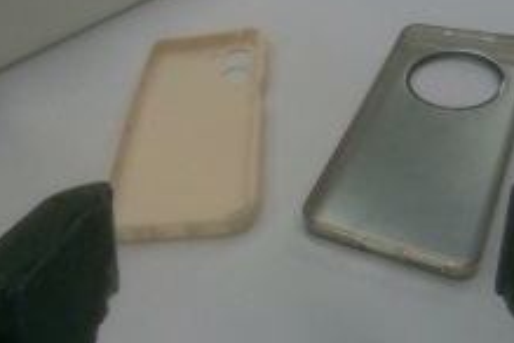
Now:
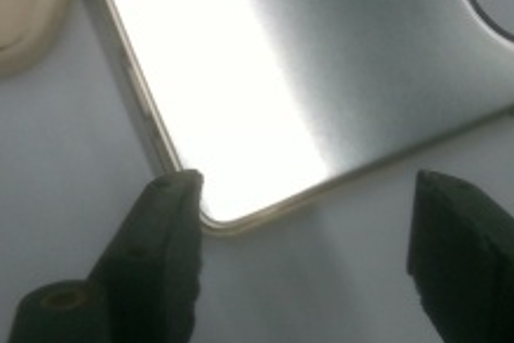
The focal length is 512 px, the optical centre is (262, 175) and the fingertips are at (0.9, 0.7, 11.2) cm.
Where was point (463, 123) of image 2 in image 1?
[499, 158]
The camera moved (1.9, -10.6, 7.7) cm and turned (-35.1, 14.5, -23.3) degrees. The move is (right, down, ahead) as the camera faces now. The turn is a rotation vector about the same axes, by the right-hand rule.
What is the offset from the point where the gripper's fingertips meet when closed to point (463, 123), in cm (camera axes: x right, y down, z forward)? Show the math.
Match in image 1: (499, 158)
Lens distortion: small
Corrected for the turn = (499, 158) rotated by (35.1, -14.5, 23.3) degrees = (436, -94)
Parallax in y = -94 - 123 = -217 px
Pixels from centre = -94 - 175 = -269 px
Depth = (focal length · move down - pixels from centre · move ahead) / parallax = (512 · (-10.6) - (-269) · 7.7) / (-217) = (-5427.2 - (-2071.3)) / (-217) = -3355.9 / (-217) = 15.5 cm
Right of the camera = (x - centre x) · depth / focal length = (463 - 262) · 15.5 / 512 = 6.1 cm
Down from the camera = (y - centre y) · depth / focal length = (123 - 175) · 15.5 / 512 = -1.6 cm
Offset = (right, down, depth) - fingertips = (6.1, -1.6, 15.5) - (0.9, 0.7, 11.2) = (5.2, -2.3, 4.3) cm
Between the fingers? no
